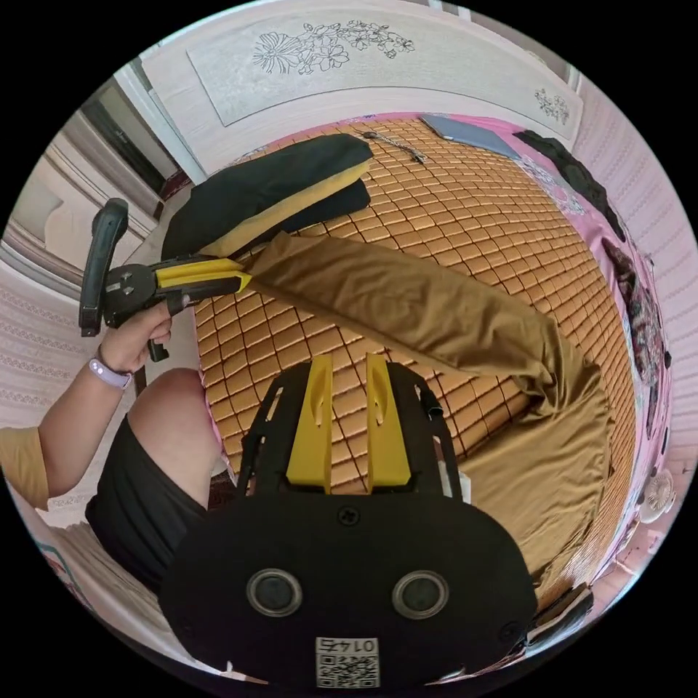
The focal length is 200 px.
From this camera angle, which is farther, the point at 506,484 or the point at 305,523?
the point at 506,484

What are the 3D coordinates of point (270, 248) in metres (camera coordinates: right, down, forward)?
(-0.108, -0.148, 0.244)

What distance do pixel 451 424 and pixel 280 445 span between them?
0.195 meters

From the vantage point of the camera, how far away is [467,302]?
0.715 ft

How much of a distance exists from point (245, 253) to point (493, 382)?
0.363 m

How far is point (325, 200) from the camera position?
0.719ft

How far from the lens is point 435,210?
0.806 ft

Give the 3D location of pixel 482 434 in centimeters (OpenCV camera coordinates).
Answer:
(14.7, 8.6, 18.9)

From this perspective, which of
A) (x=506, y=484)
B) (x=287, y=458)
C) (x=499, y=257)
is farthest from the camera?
(x=499, y=257)

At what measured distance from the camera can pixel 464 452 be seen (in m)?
0.186

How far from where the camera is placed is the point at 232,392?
0.703ft

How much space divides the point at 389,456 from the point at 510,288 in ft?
0.945

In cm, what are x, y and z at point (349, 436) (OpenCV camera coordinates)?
(0.0, 8.1, 19.9)

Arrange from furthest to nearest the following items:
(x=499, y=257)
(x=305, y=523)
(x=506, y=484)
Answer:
(x=499, y=257), (x=506, y=484), (x=305, y=523)

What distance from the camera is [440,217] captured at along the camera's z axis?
24.3cm

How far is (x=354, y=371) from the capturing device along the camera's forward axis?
210 millimetres

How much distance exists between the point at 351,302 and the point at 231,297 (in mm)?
160

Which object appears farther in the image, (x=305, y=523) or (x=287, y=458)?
(x=287, y=458)

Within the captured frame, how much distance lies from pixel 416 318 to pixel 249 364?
0.644 feet

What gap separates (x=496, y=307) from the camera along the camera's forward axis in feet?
0.705

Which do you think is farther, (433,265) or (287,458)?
(433,265)

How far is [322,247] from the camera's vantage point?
24.1cm

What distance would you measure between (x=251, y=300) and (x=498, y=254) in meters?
0.349
